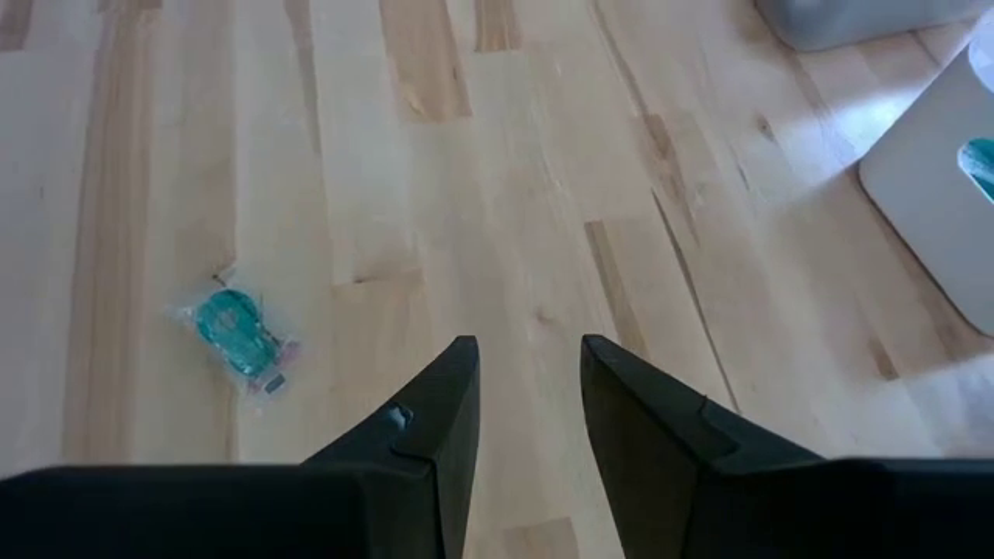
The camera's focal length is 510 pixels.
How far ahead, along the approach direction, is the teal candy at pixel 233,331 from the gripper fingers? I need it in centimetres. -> 10.5
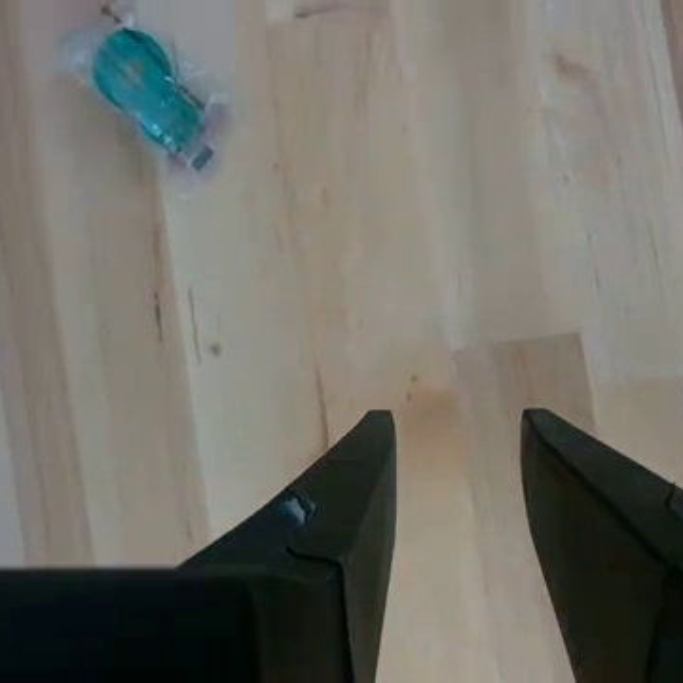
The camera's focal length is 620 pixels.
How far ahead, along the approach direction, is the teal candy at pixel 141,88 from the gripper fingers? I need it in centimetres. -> 12.5
